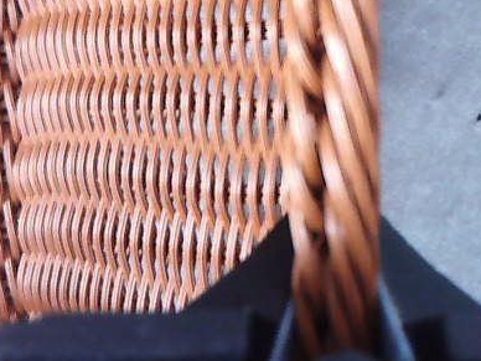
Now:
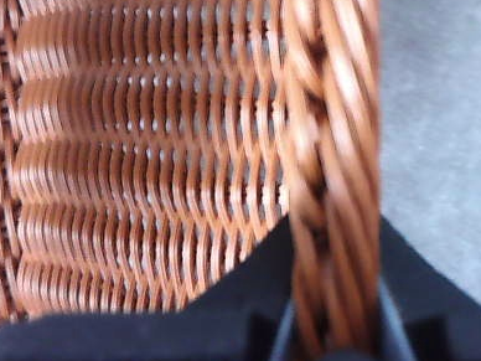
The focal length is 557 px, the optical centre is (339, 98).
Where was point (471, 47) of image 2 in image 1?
[423, 126]
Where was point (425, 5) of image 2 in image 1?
[397, 90]
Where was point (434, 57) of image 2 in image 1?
[396, 127]
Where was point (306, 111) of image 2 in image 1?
moved
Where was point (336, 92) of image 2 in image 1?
moved
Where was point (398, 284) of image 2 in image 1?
on the gripper
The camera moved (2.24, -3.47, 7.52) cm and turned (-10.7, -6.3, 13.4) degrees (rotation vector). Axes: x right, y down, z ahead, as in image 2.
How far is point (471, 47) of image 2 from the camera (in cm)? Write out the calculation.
In image 1: (423, 126)
Lens distortion: small
Without the rotation = (423, 126) rotated by (10.7, 6.3, -13.4) degrees = (480, -7)
Shift in y = -7 - 47 = -54 px
Pixels from centre = -7 - 98 = -105 px
Depth = (focal length * move down - pixels from centre * move ahead) / shift = (557 * (-3.47) - (-105) * 7.52) / (-54) = (-1932.79 - (-789.6)) / (-54) = -1143.19 / (-54) = 21.2 cm
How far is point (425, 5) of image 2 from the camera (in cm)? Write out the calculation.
In image 1: (397, 90)
Lens distortion: small
Without the rotation = (397, 90) rotated by (10.7, 6.3, -13.4) degrees = (445, -37)
Shift in y = -37 - 5 = -42 px
Pixels from centre = -37 - 98 = -135 px
Depth = (focal length * move down - pixels from centre * move ahead) / shift = (557 * (-3.47) - (-135) * 7.52) / (-42) = (-1932.79 - (-1015.2)) / (-42) = -917.59 / (-42) = 21.8 cm
